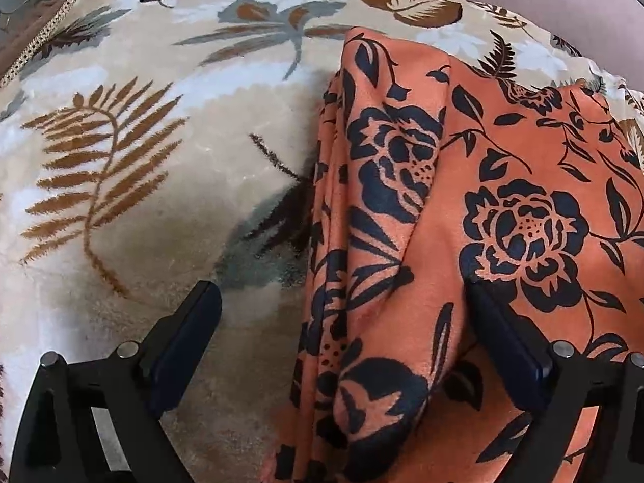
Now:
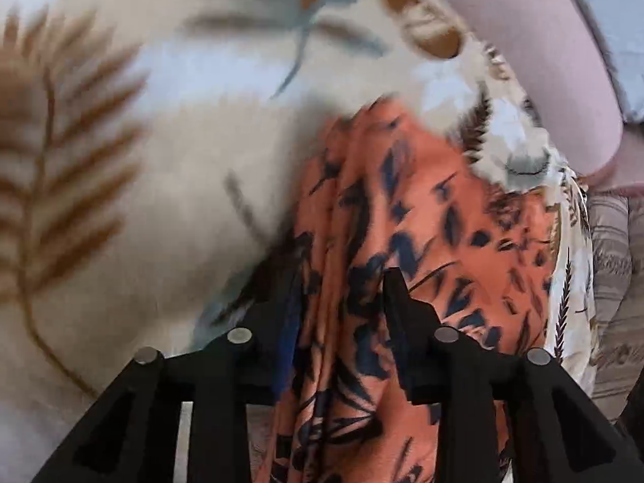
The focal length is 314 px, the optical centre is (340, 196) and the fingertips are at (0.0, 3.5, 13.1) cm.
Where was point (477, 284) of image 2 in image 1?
[517, 157]
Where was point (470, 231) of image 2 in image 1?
[492, 112]
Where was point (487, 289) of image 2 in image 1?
[534, 160]
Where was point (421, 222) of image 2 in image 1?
[425, 97]
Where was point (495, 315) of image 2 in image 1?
[556, 181]
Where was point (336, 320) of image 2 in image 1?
[340, 180]
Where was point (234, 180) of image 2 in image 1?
[256, 137]
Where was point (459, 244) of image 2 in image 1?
[480, 119]
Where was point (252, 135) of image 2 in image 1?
[268, 107]
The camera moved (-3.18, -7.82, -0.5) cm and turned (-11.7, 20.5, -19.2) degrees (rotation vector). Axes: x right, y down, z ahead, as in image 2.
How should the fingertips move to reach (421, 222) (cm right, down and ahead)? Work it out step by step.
In image 1: (425, 97)
Lens distortion: small
Corrected for the turn = (425, 97) rotated by (11.7, -20.5, 19.2) degrees = (354, 45)
Parallax in y = 45 - 222 = -177 px
Pixels from centre = 45 - 196 = -151 px
Depth = (focal length * move down - pixels from centre * move ahead) / parallax = (314 * (-7.82) - (-151) * (-0.5)) / (-177) = (-2455.48 - 75.5) / (-177) = -2530.98 / (-177) = 14.3 cm
Right of the camera = (x - centre x) * depth / focal length = (421 - 340) * 14.3 / 314 = 3.7 cm
Down from the camera = (y - centre y) * depth / focal length = (222 - 196) * 14.3 / 314 = 1.2 cm
From the fingertips = (right, down, depth) - fingertips = (3.7, 1.2, 14.3) - (0.0, 3.5, 13.1) = (3.7, -2.3, 1.2) cm
Between the fingers? no
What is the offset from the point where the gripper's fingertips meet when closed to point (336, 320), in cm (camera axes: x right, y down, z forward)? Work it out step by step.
In image 1: (340, 180)
Lens distortion: small
Corrected for the turn = (340, 180) rotated by (11.7, -20.5, 19.2) degrees = (240, 92)
Parallax in y = 92 - 320 = -228 px
Pixels from centre = 92 - 196 = -104 px
Depth = (focal length * move down - pixels from centre * move ahead) / parallax = (314 * (-7.82) - (-104) * (-0.5)) / (-228) = (-2455.48 - 52) / (-228) = -2507.48 / (-228) = 11.0 cm
Right of the camera ~ -0.1 cm
Down from the camera ~ 4.6 cm
From the fingertips = (right, down, depth) - fingertips = (-0.1, 4.6, 11.0) - (0.0, 3.5, 13.1) = (-0.1, 1.1, -2.1) cm
Between the fingers? yes
